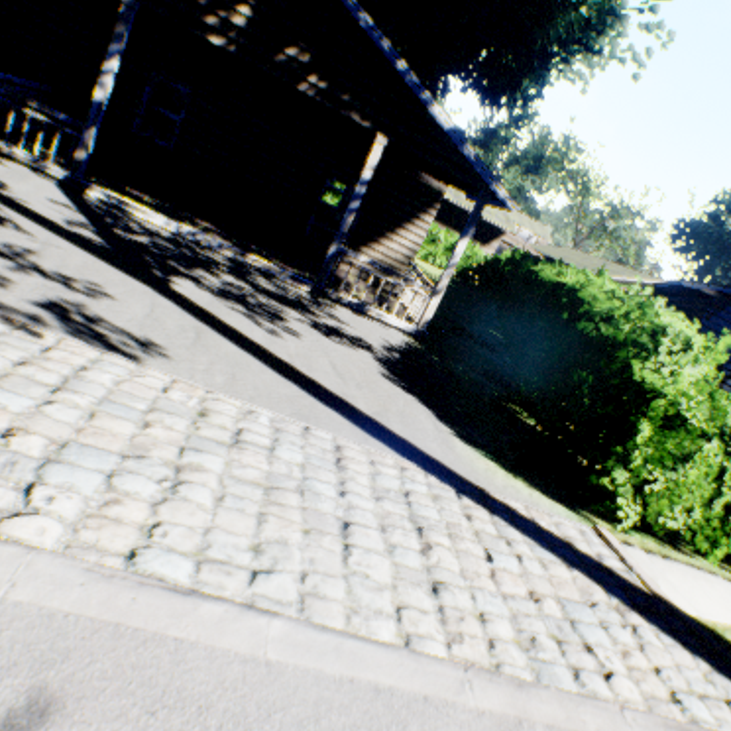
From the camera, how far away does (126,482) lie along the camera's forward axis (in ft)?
15.0

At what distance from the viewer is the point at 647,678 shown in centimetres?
480

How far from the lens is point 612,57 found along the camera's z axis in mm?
28573

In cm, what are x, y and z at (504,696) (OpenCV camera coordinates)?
(93, 221, 397)

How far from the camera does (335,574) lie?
4.52 meters

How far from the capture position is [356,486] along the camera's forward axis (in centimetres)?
602

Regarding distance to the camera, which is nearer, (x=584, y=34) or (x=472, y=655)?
(x=472, y=655)

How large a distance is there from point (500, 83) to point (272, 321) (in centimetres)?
2082

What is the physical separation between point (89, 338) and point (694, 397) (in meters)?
7.14

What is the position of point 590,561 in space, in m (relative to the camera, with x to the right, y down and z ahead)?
(2.53, 2.20, 6.63)

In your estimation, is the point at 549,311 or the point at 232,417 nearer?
the point at 232,417

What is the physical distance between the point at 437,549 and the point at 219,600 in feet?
7.15

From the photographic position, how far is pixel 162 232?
43.4ft

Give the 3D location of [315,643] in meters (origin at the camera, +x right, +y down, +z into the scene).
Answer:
(-0.29, 1.70, 3.82)

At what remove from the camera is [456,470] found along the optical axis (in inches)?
303

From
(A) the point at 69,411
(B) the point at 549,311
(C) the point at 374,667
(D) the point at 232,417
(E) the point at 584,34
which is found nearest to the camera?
(C) the point at 374,667

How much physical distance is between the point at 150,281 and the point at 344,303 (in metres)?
5.48

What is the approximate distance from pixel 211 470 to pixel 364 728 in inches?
97.0

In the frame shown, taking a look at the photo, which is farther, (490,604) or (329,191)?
(329,191)

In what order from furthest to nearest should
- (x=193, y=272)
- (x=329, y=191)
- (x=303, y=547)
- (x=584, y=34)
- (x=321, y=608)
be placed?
(x=329, y=191)
(x=584, y=34)
(x=193, y=272)
(x=303, y=547)
(x=321, y=608)

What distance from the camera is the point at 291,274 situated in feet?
46.6

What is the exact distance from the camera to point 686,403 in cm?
748

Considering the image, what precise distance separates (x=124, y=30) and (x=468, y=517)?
11.3 meters
